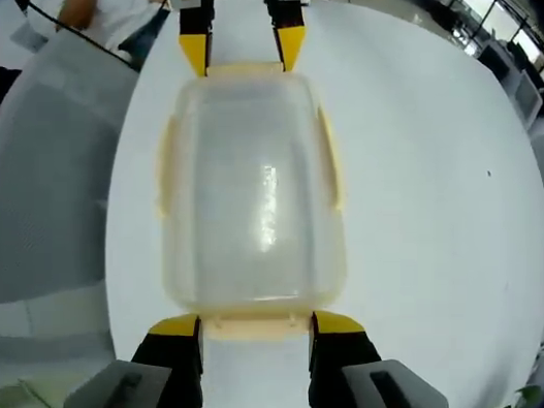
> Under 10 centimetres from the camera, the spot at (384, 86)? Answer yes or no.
No.
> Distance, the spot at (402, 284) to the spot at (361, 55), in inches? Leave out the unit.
13.7
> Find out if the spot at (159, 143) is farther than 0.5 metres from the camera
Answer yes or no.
No.
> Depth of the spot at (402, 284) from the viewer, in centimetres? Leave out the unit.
19.5
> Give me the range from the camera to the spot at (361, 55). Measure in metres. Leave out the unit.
0.283
